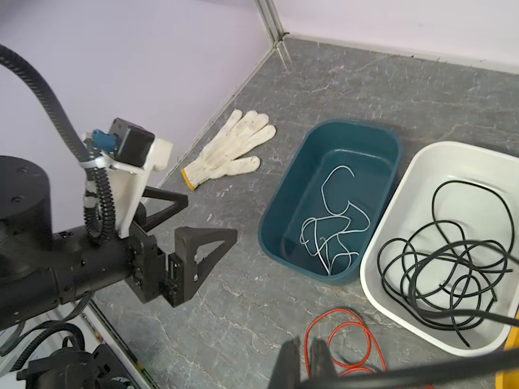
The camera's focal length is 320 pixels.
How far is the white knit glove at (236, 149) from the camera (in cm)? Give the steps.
Physical size ≈ 17.6 cm
Opposite edges: (211, 179), (267, 114)
Size in pixels = √((267 − 211)² + (179 − 114)²) = 86 px
Distance from the camera = focal length × physical size ÷ size in pixels = 320 × 17.6 ÷ 86 = 65.5 cm
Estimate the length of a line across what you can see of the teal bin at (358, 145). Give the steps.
Physical size ≈ 24.3 cm
Opposite edges: (299, 271), (360, 124)
Size in pixels = √((360 − 299)² + (271 − 124)²) = 159 px
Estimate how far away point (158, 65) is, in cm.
67.9
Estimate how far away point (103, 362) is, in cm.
50.5
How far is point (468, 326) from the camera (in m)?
0.383
